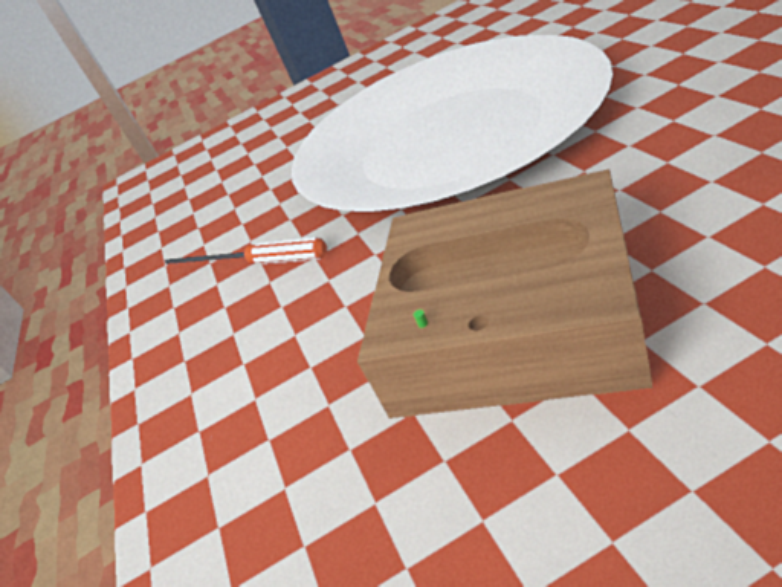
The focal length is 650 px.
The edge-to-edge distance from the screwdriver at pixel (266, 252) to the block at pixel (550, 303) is 7.7 centimetres.
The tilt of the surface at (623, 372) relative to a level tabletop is 90 degrees.
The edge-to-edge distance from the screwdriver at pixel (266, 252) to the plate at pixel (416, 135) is 2.2 centimetres.
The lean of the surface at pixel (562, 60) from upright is 66 degrees.
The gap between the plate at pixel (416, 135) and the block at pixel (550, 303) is 3.8 centimetres.
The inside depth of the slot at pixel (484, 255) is 1.4 centimetres.
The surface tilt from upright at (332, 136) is 66 degrees.
